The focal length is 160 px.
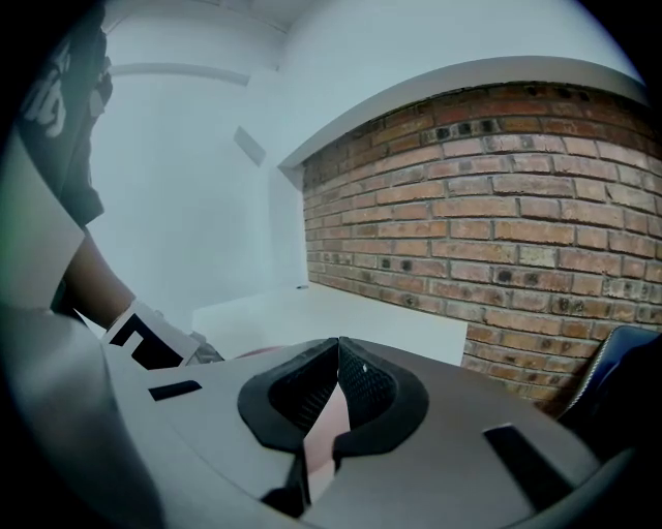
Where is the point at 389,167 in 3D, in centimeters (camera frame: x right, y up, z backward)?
(18.3, 32.9, -47.7)

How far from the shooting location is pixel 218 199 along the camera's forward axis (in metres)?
0.631

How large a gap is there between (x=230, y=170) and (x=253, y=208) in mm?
235

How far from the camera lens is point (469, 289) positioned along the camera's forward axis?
362 millimetres

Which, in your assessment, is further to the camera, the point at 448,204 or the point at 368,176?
the point at 368,176

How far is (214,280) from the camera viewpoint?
66.0 centimetres

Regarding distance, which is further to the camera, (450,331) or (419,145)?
(419,145)

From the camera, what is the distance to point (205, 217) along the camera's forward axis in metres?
0.605

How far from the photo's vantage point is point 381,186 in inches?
20.24

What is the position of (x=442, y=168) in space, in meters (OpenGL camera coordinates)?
(0.305, 0.273, -0.362)

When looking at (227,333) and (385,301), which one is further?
(385,301)

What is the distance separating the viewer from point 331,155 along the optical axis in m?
0.653

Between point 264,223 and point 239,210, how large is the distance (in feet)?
0.469

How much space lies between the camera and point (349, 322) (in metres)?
0.456

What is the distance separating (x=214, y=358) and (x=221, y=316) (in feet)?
1.673

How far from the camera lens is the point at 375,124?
46.9cm

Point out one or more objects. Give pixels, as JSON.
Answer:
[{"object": "brick wall", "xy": [497, 218]}]

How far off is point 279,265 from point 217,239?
345 mm
